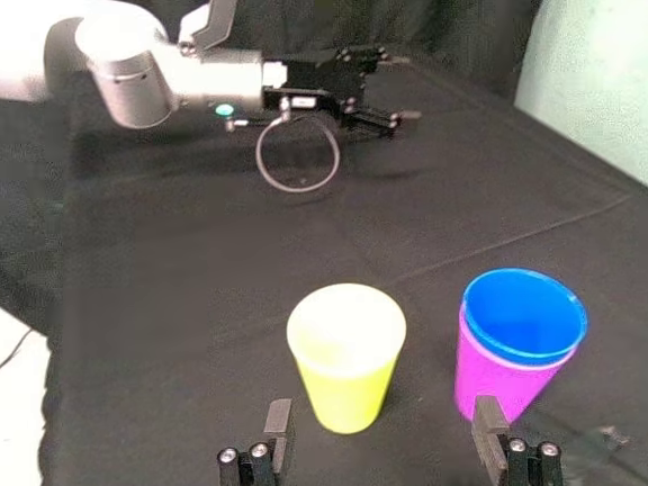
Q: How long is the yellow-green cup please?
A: Around 3.5 in
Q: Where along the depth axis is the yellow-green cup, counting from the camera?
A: Around 10.9 in
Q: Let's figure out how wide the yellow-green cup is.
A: Around 2.3 in
